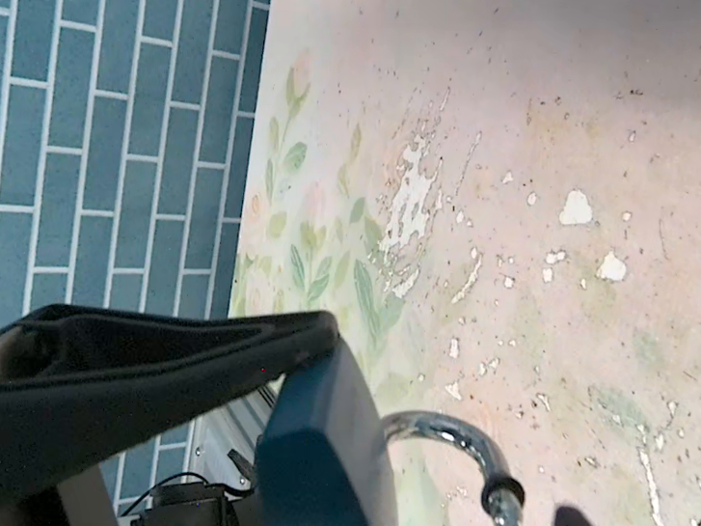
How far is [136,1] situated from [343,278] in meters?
0.392

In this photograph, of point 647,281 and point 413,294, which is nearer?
point 647,281

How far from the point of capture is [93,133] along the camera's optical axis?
0.719m

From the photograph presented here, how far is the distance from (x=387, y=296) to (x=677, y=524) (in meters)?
0.242

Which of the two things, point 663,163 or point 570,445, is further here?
point 570,445

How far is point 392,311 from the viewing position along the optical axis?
0.486 m

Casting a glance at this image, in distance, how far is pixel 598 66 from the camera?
1.060ft

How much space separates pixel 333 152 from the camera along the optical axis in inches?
22.58

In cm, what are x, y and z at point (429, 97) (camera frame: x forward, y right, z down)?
(44.9, 5.7, -11.0)

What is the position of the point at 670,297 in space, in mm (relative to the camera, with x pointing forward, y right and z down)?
(294, 144, 13)

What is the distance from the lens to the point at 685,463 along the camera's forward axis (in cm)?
29.0

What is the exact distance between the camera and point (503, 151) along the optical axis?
0.384 metres

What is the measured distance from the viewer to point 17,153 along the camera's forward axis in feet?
2.260

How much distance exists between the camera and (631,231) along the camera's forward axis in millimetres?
310

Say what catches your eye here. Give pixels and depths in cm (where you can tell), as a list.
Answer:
- shackle [449,436]
- blue padlock [324,468]: 10.5 cm

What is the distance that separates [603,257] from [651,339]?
43 mm

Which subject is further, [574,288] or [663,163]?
[574,288]

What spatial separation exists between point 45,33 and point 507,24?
51.1 centimetres
